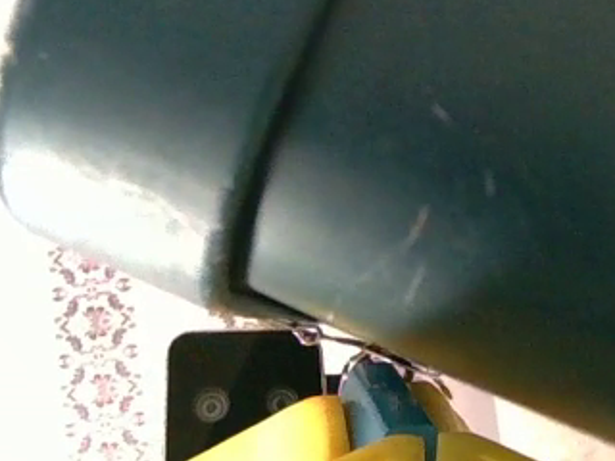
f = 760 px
Operator: Quick one: depth of the spot at pixel (29, 442), in inches?
Robot: Approximately 28.0 inches.
Operator: Does the camera see the spot at pixel (66, 35) from a shorter distance than the spot at pixel (285, 363)?
Robot: Yep.
Operator: Say the depth of the spot at pixel (298, 156). Use inches.
Robot: Maybe 2.4 inches.
Operator: Determine whether the spot at pixel (339, 116) is positioned at a distance of less than 1 inch from the camera.
Robot: Nope.
Operator: Given 3.2 inches, is the spot at pixel (216, 10) nearer the camera than that?
Robot: Yep.
Operator: Kindly provide the distance between the spot at pixel (139, 435) and the spot at pixel (298, 156). Use inches.
Robot: I'd say 27.0 inches.
Operator: I want to know how far the spot at pixel (139, 435) is from the camera. Use inches.
Robot: It's roughly 27.8 inches from the lens.
